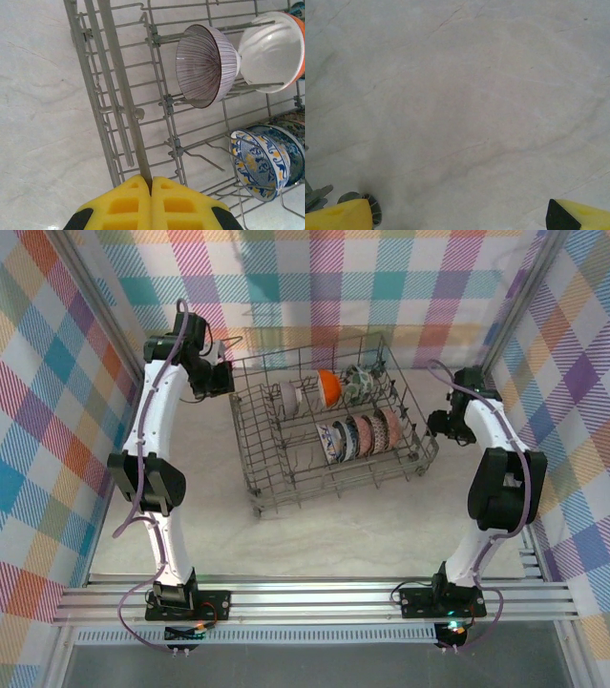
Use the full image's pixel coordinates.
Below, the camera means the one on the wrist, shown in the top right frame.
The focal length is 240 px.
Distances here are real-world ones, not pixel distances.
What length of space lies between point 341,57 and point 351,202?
0.129 meters

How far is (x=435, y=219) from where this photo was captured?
0.616 feet

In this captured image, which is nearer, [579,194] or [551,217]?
[551,217]

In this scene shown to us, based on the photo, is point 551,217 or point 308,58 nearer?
point 551,217

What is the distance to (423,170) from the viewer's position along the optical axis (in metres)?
0.185

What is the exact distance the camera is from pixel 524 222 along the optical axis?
0.190m

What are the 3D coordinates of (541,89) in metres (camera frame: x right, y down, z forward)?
(0.065, -0.019, 0.183)

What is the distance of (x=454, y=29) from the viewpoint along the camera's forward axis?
0.178 m

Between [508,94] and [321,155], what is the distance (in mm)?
154

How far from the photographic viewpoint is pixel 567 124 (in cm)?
18.5

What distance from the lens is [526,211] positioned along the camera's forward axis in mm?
189

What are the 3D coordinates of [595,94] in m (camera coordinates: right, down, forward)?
(0.107, -0.016, 0.184)

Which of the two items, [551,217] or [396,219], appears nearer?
[551,217]

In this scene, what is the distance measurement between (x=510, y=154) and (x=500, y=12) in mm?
108

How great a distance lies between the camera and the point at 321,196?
17.7cm

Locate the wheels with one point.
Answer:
(373,209)

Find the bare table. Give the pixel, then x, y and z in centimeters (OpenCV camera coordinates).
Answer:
(477, 85), at (1.5, -2.2, 18.1)

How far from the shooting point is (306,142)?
0.181 metres

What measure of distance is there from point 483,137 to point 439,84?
5.3 cm
